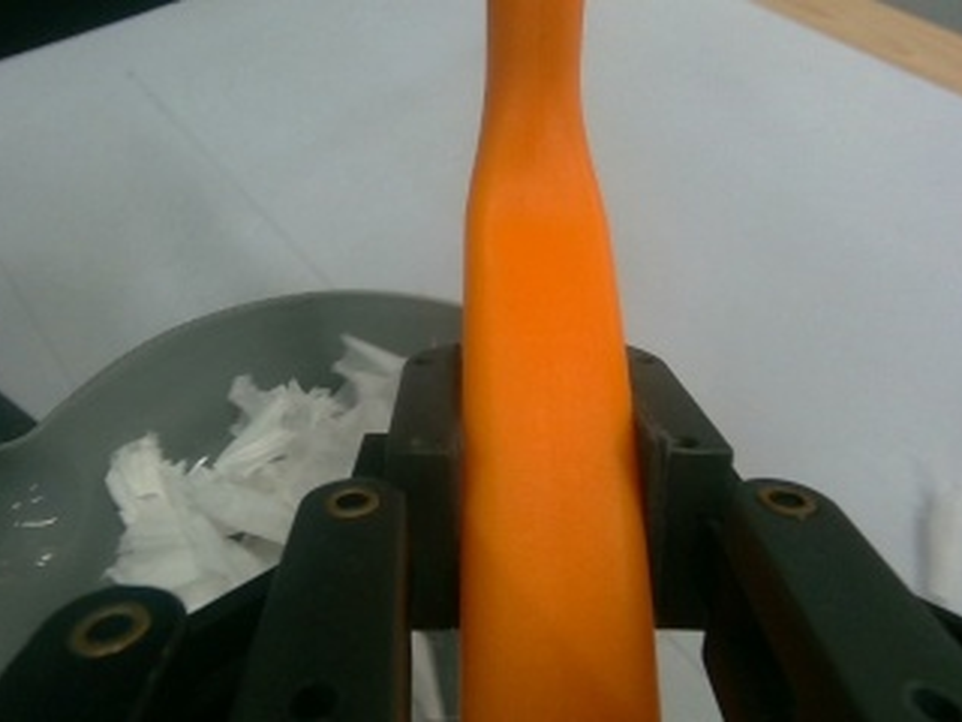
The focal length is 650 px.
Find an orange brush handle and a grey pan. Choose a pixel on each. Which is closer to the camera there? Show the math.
Orange brush handle: pixel (557, 612), depth ≈ 7.4 cm
Grey pan: pixel (10, 506), depth ≈ 17.1 cm
Compare the depths: 7.4 < 17.1
Closer to the camera: orange brush handle
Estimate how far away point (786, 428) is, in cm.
21.1
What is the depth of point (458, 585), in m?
0.08
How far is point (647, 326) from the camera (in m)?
0.23
